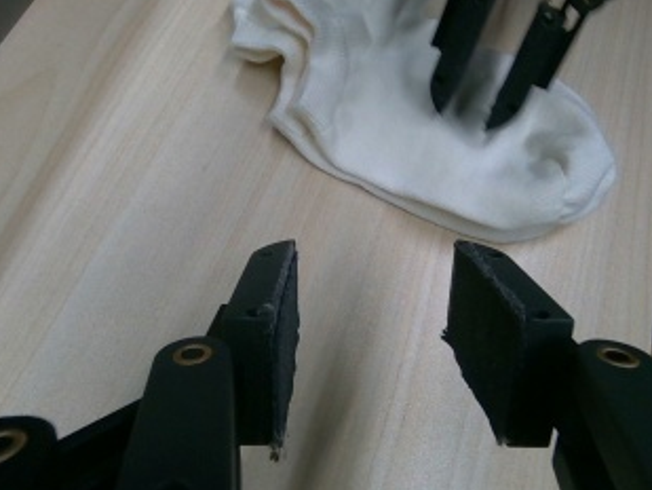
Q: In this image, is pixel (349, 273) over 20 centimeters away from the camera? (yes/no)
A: No
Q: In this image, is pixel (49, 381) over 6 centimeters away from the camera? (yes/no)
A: Yes
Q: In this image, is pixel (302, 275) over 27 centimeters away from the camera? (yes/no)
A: No
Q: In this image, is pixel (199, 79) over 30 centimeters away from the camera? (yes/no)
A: No
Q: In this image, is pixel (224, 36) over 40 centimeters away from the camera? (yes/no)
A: No
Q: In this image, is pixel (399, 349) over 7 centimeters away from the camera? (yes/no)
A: Yes
